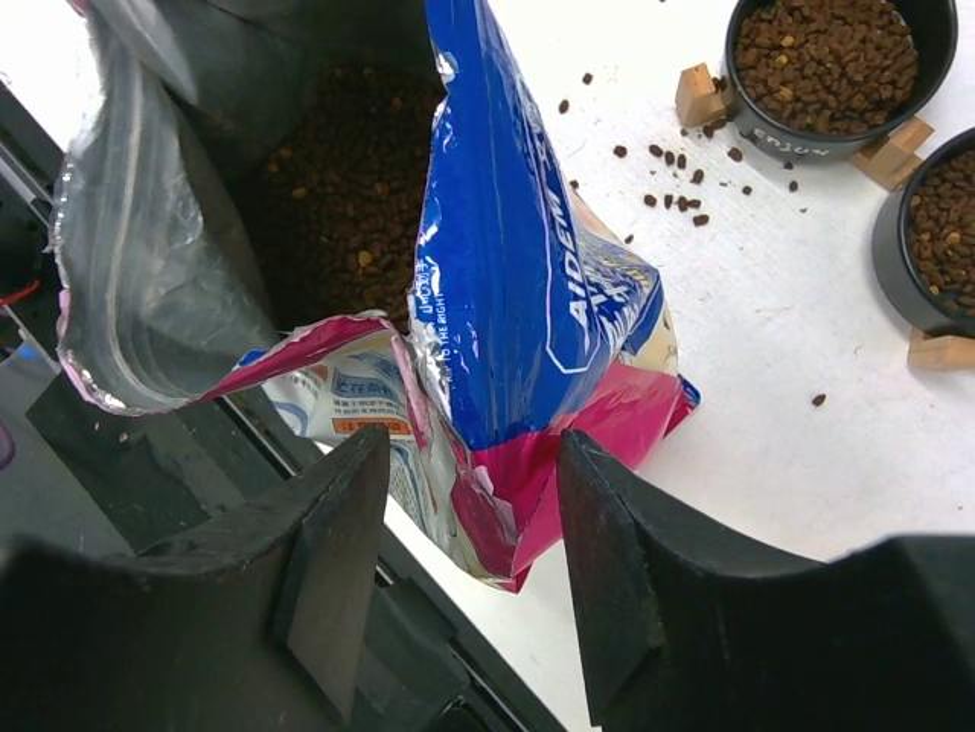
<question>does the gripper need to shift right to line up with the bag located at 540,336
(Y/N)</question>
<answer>Y.</answer>
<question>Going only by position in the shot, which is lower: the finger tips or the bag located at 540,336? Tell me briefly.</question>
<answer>In the shot, the finger tips appear lower than the bag located at 540,336.</answer>
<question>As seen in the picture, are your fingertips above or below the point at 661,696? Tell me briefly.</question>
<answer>In the picture, the fingertips are above the point at 661,696.</answer>
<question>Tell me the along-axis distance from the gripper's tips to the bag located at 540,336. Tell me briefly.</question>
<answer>About 0.4 in, forward only.</answer>
